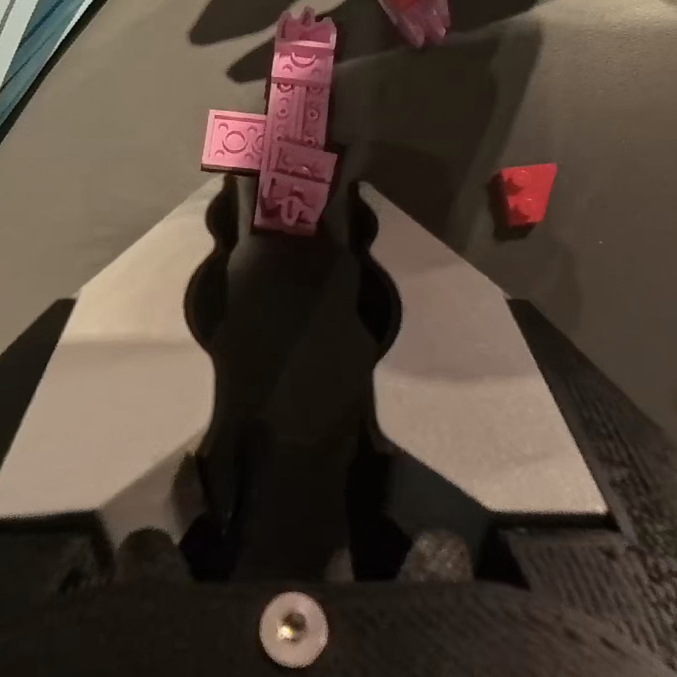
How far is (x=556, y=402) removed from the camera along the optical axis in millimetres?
82

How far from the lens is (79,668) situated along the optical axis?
0.05m

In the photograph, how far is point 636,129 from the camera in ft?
0.53

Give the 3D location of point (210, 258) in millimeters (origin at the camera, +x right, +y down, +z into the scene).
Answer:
(-24, -16, 102)

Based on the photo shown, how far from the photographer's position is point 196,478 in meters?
0.07

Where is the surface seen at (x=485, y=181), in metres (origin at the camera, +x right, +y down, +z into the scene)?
(0.040, -0.046, 0.155)

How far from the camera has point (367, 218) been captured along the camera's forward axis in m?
0.12

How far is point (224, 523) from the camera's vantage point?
0.14 meters

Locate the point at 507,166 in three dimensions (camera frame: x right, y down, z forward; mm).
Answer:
(47, -51, 156)

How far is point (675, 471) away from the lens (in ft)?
0.25

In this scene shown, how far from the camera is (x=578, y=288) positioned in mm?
157

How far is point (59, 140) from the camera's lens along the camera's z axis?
0.14 meters
